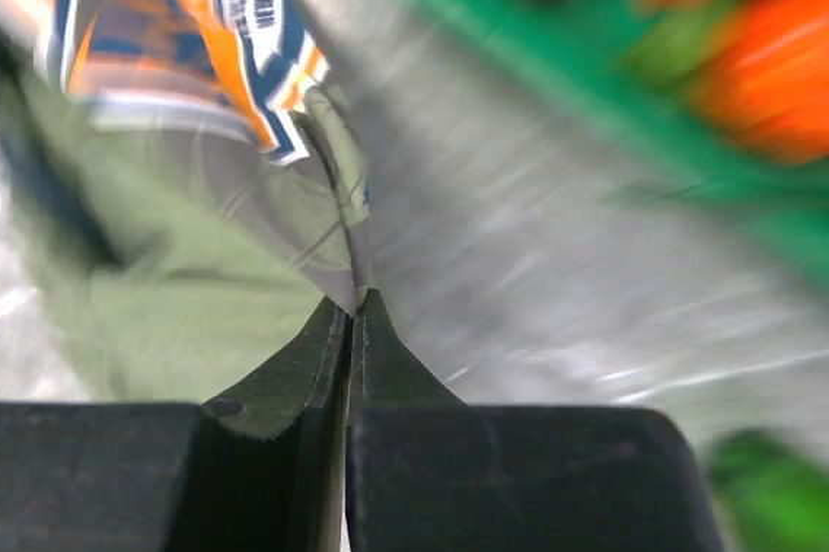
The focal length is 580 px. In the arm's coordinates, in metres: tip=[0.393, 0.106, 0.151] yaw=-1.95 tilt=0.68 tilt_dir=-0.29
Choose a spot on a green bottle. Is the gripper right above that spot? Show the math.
Green bottle: pixel (772, 491)
Spot straight below the gripper: (388, 209)
Offset right in the picture: about 0.185 m
Offset up in the picture: about -0.126 m
Picture right, in the arm's axes = (cos(yaw), sin(yaw)) = (cos(-1.95), sin(-1.95)) = (-0.370, -0.929)
Picture up, in the arm's axes = (-sin(yaw), cos(yaw)) = (0.929, -0.370)
Move = offset right * picture right + offset up * picture up = 0.185 * (-0.370, -0.929) + (-0.126) * (0.929, -0.370) = (-0.186, -0.125) m
Goal = tip + move = (0.393, 0.106) + (-0.186, -0.125) = (0.207, -0.019) m
Distance to move = sqrt((-0.186)^2 + (-0.125)^2) = 0.224 m
Lined up (within 0.02 m)? 0.224 >= 0.02, so no
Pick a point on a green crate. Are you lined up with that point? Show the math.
Green crate: pixel (561, 44)
Spot straight below the gripper: (388, 209)
Offset right in the picture: about 0.070 m
Offset up in the picture: about 0.074 m
Picture right, in the arm's axes = (cos(yaw), sin(yaw)) = (cos(-1.95), sin(-1.95)) = (-0.370, -0.929)
Picture up, in the arm's axes = (-sin(yaw), cos(yaw)) = (0.929, -0.370)
Move = offset right * picture right + offset up * picture up = 0.070 * (-0.370, -0.929) + 0.074 * (0.929, -0.370) = (0.043, -0.092) m
Goal = tip + move = (0.393, 0.106) + (0.043, -0.092) = (0.436, 0.014) m
Distance to move = sqrt(0.043^2 + (-0.092)^2) = 0.102 m
Lined up (within 0.02 m)? 0.102 >= 0.02, so no
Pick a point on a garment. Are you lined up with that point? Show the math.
Garment: pixel (134, 44)
Spot straight below the gripper: (388, 209)
Offset right in the picture: about -0.121 m
Offset up in the picture: about 0.081 m
Picture right, in the arm's axes = (cos(yaw), sin(yaw)) = (cos(-1.95), sin(-1.95)) = (-0.370, -0.929)
Picture up, in the arm's axes = (-sin(yaw), cos(yaw)) = (0.929, -0.370)
Move = offset right * picture right + offset up * picture up = -0.121 * (-0.370, -0.929) + 0.081 * (0.929, -0.370) = (0.120, 0.082) m
Goal = tip + move = (0.393, 0.106) + (0.120, 0.082) = (0.513, 0.188) m
Distance to move = sqrt(0.120^2 + 0.082^2) = 0.145 m
Lined up (within 0.02 m)? 0.145 >= 0.02, so no
